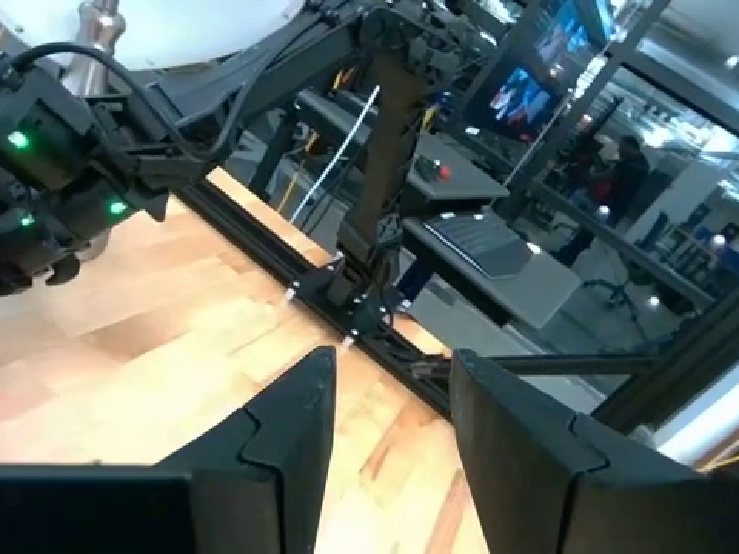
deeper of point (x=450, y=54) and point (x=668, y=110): point (x=668, y=110)
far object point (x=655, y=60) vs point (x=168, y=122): point (x=655, y=60)
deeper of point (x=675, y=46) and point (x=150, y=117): point (x=675, y=46)
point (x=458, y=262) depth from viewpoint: 105 cm
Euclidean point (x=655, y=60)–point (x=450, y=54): 375 cm
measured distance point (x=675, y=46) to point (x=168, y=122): 406 cm
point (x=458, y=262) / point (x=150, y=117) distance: 77 cm
